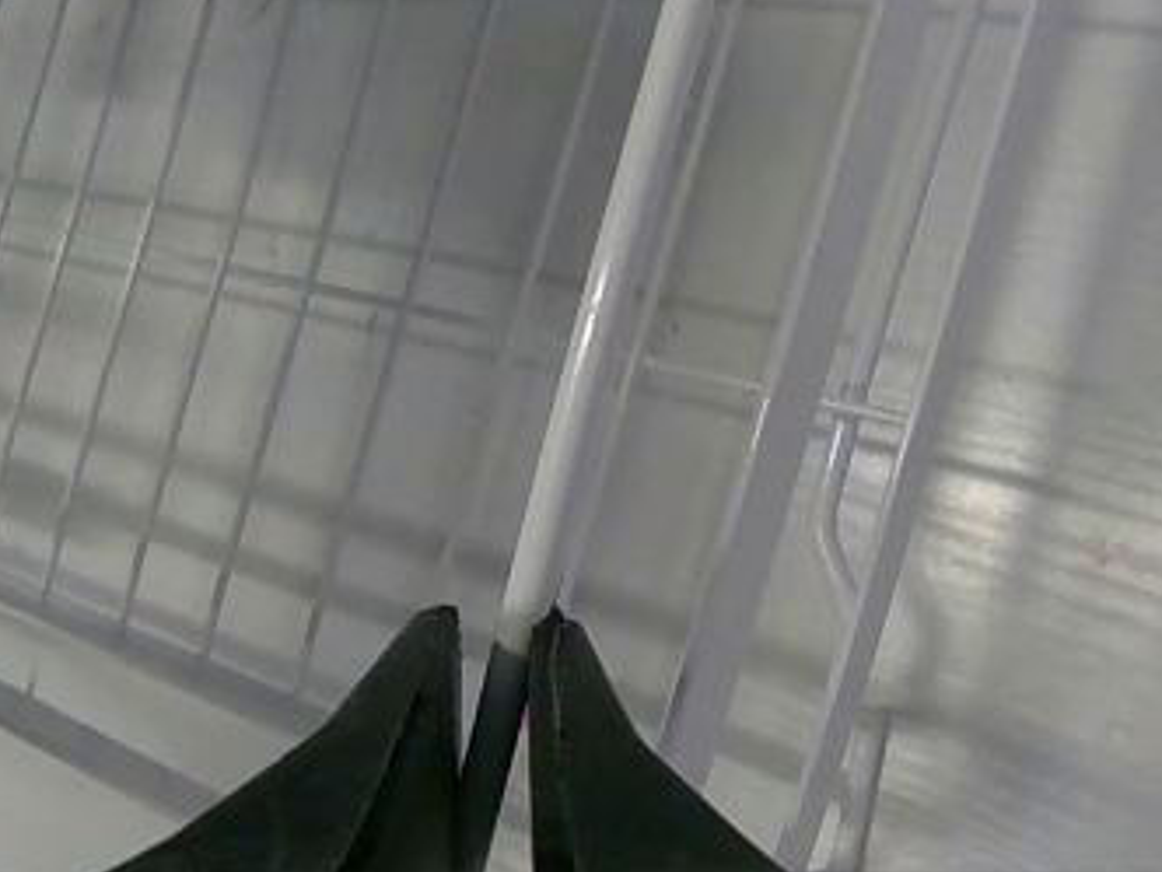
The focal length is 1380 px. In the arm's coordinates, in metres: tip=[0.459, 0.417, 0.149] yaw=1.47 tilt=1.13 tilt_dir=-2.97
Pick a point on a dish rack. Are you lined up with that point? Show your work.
Dish rack: at (474, 222)
Where the gripper would land if lowered vertically: (874, 685)
Error right in the image ~ -0.088 m
Error up in the image ~ 0.108 m
Image right, in the arm's axes = (cos(yaw), sin(yaw)) = (cos(1.47), sin(1.47)) = (0.101, 0.995)
Image up, in the arm's axes = (-sin(yaw), cos(yaw)) = (-0.995, 0.101)
Move = error right * image right + error up * image up = -0.088 * (0.101, 0.995) + 0.108 * (-0.995, 0.101) = (-0.116, -0.077) m
New position = tip + move = (0.459, 0.417) + (-0.116, -0.077) = (0.343, 0.340) m
Distance to move = sqrt((-0.116)**2 + (-0.077)**2) = 0.139 m
Lined up (within 0.02 m)? 0.139 >= 0.02, so no
